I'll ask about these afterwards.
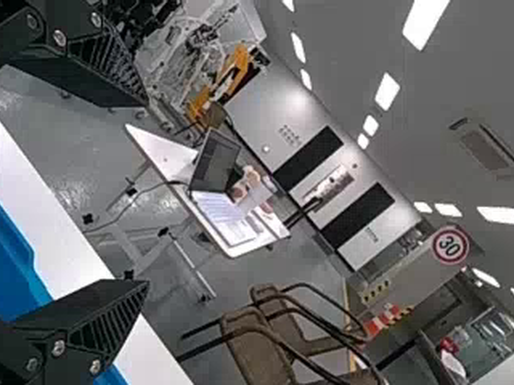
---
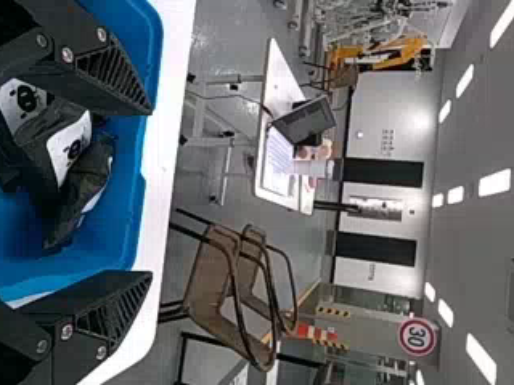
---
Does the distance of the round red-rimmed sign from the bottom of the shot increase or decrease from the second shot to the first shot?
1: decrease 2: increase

2

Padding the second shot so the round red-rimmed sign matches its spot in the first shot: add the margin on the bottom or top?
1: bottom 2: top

1

